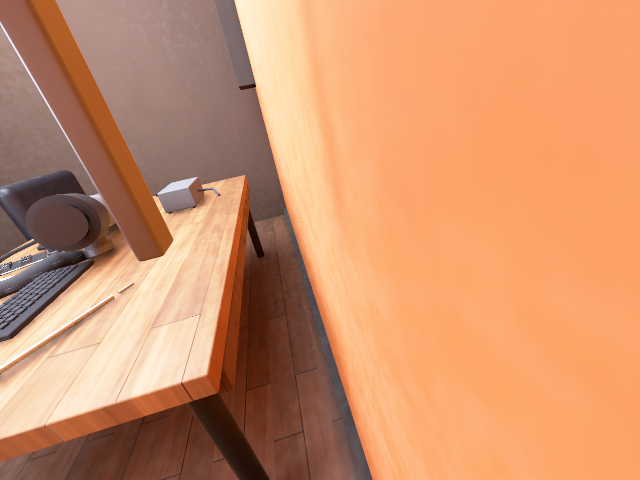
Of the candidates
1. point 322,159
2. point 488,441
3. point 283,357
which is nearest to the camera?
point 488,441

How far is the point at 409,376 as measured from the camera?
0.183 metres

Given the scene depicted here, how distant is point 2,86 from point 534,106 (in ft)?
12.306

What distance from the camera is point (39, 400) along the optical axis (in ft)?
1.720

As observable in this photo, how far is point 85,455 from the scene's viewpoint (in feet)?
3.723

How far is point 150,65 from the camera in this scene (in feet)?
7.921

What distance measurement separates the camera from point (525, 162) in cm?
5.9

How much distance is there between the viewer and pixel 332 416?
1089mm

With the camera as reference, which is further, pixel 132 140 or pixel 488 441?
pixel 132 140

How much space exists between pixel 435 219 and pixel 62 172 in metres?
2.994

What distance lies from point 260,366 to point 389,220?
1.434 meters

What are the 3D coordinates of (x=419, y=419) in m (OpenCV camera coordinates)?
(0.069, 0.125, 0.186)

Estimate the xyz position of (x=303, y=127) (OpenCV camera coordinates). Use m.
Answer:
(-0.022, -0.148, 0.350)

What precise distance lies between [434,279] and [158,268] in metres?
1.042

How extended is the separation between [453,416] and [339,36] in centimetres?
20.6

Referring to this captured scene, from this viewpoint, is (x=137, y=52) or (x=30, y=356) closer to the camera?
(x=30, y=356)

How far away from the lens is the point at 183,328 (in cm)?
63.5

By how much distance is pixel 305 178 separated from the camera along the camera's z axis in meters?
0.480

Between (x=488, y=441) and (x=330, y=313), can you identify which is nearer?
(x=488, y=441)

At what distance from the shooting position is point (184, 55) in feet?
7.990

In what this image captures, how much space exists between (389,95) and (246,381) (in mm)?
1467

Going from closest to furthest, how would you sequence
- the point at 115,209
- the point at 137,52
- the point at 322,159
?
the point at 115,209, the point at 322,159, the point at 137,52

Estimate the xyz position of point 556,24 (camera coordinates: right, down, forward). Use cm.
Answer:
(4.1, -3.8, 4.7)
